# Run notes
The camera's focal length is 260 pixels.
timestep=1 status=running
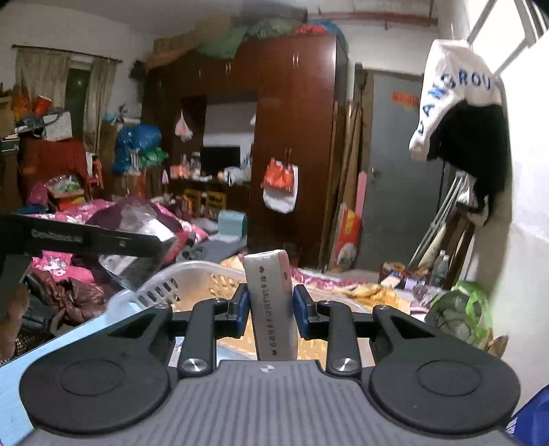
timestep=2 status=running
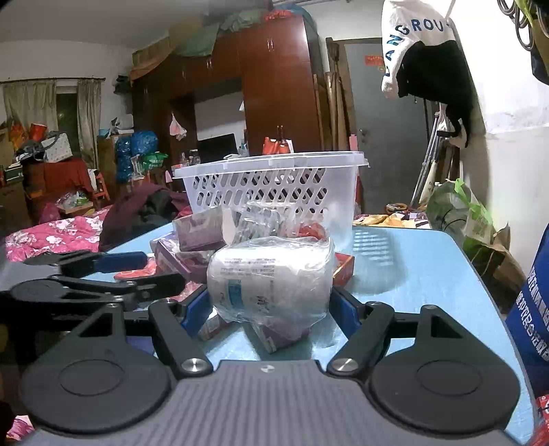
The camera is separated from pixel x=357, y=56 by 215 cm.
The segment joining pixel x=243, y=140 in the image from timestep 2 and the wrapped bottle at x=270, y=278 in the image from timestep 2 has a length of 333 cm.
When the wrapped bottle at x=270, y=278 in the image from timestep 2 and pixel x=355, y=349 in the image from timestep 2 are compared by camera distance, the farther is the wrapped bottle at x=270, y=278 in the image from timestep 2.
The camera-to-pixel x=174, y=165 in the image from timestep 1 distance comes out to 307 cm.
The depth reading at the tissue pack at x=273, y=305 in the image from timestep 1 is 12 cm.
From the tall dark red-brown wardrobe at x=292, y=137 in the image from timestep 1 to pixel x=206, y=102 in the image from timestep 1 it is 151 cm.
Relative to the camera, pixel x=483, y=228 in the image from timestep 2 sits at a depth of 68 cm.
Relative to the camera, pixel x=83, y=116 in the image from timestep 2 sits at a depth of 269 cm.
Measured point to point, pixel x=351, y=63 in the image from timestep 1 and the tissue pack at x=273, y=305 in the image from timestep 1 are 307 cm apart.
